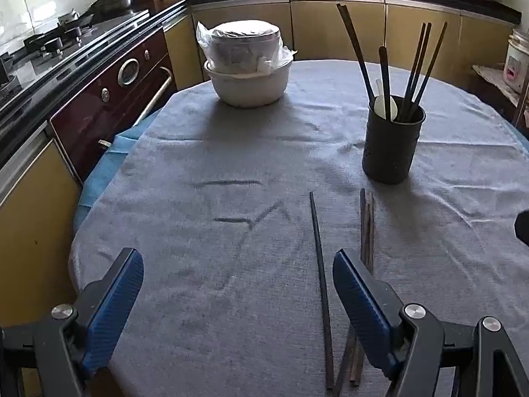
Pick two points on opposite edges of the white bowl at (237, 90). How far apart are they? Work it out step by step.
True size ≈ 14.8 cm
Edge pixels: (212, 84), (287, 83)
Apparent size = √((287 − 212)² + (84 − 83)²) = 75 px
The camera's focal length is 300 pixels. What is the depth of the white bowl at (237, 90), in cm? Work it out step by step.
Depth = focal length × true size / apparent size = 300 × 14.8 / 75 = 59.2 cm
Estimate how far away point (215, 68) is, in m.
0.543
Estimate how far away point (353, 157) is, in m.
0.429
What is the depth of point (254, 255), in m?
0.324
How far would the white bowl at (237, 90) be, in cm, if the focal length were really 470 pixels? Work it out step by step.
Depth = focal length × true size / apparent size = 470 × 14.8 / 75 = 92.7 cm
